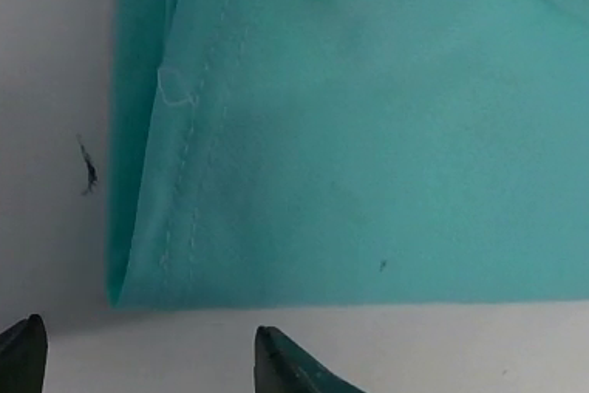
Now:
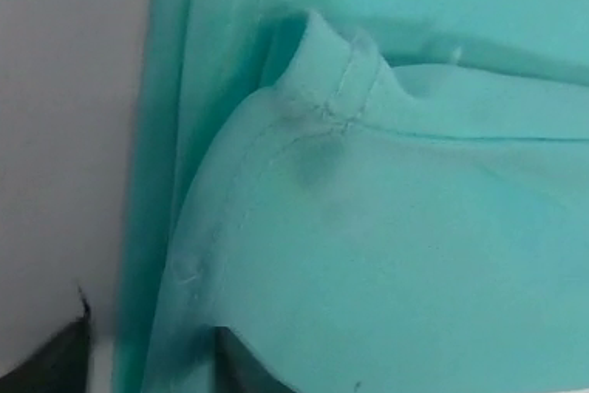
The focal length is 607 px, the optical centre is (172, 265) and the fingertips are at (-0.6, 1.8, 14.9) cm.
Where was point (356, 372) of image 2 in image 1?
[380, 248]
